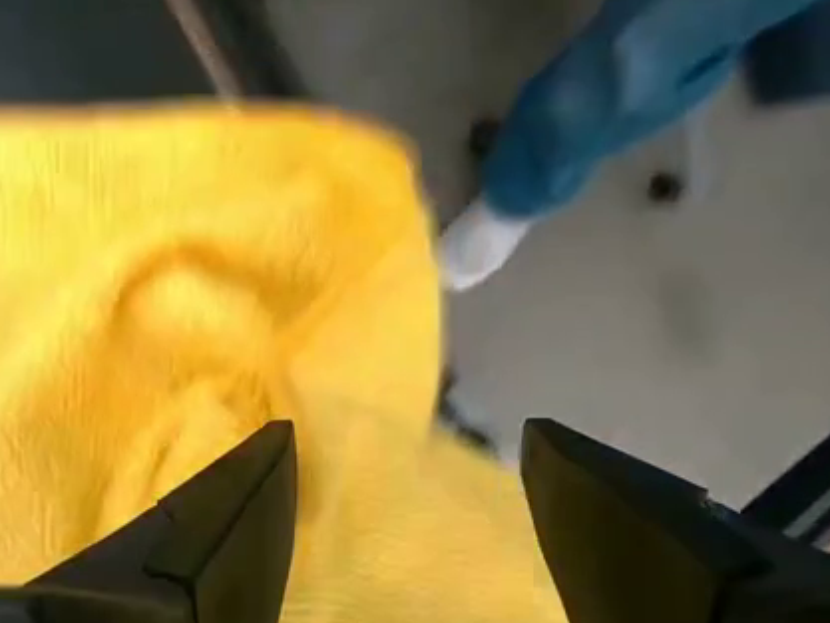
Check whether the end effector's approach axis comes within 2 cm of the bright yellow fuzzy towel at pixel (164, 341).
nope
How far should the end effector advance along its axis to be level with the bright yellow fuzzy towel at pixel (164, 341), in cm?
3.8 cm
